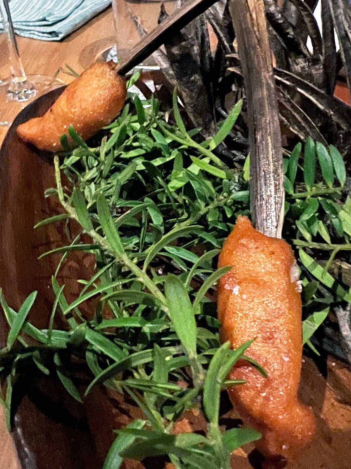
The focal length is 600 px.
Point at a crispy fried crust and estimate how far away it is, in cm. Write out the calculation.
Position in the image: (273, 332)
Edges: (245, 218), (285, 456)
Apparent size = √((285 − 245)² + (456 − 218)²) = 241 px
Physical size ≈ 9.7 cm
Depth = focal length × physical size / apparent size = 600 × 9.7 / 241 = 24.1 cm
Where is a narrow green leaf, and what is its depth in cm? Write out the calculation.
Position in the image: (219, 377)
Edges: (207, 417), (229, 342)
Apparent size = √((229 − 207)² + (417 − 342)²) = 78 px
Physical size ≈ 2.7 cm
Depth = focal length × physical size / apparent size = 600 × 2.7 / 78 = 20.8 cm
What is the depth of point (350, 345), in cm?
26.3
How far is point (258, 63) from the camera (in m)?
0.306
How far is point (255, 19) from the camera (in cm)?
31.1
